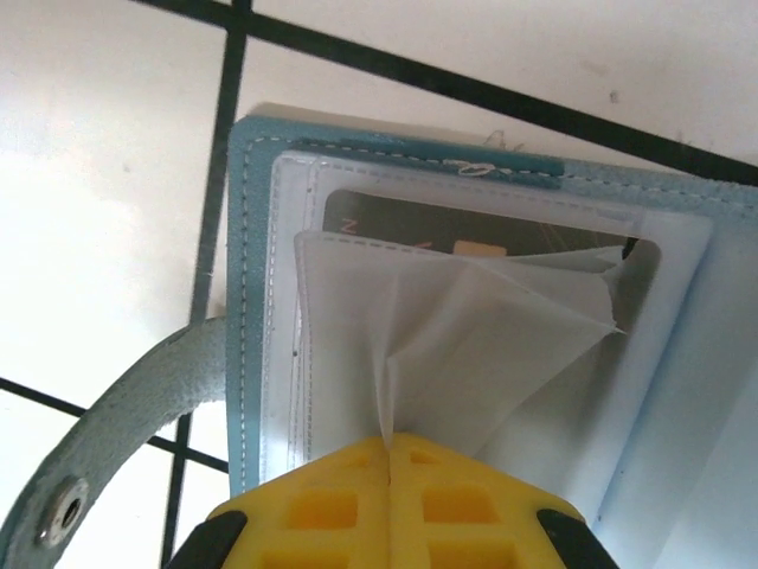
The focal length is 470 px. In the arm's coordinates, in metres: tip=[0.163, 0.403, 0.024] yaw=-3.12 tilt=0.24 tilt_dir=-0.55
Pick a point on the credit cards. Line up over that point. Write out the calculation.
Credit cards: pixel (391, 219)
Spot straight below the gripper: (398, 428)
Offset right in the image: about 0.000 m
Offset up in the image: about 0.047 m
Image right, in the arm's axes = (cos(yaw), sin(yaw)) = (cos(-3.12), sin(-3.12)) = (-1.000, -0.022)
Image up, in the arm's axes = (-sin(yaw), cos(yaw)) = (0.022, -1.000)
Move = offset right * image right + offset up * image up = 0.000 * (-1.000, -0.022) + 0.047 * (0.022, -1.000) = (0.001, -0.047) m
New position = tip + move = (0.163, 0.403) + (0.001, -0.047) = (0.164, 0.356) m
Length of the move = sqrt(0.001^2 + (-0.047)^2) = 0.047 m
Lined up to begin with (within 0.02 m)? 0.047 >= 0.02, so no
